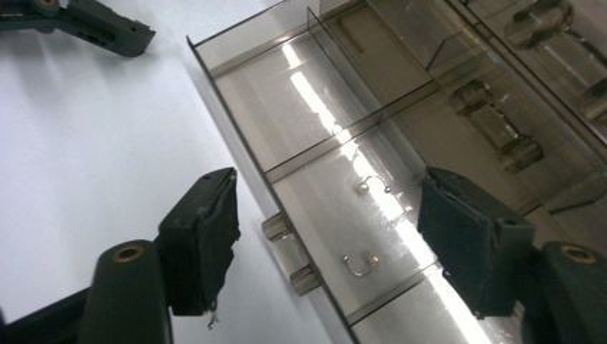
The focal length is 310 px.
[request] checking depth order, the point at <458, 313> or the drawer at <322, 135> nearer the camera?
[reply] The point at <458, 313>
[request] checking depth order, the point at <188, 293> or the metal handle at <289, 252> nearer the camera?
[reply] The point at <188, 293>
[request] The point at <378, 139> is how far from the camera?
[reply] Roughly 16.3 centimeters
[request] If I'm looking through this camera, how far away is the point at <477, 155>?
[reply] Roughly 15.8 centimeters
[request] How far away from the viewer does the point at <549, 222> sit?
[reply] Roughly 14.5 centimeters
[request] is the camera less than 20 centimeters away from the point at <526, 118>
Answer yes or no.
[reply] Yes
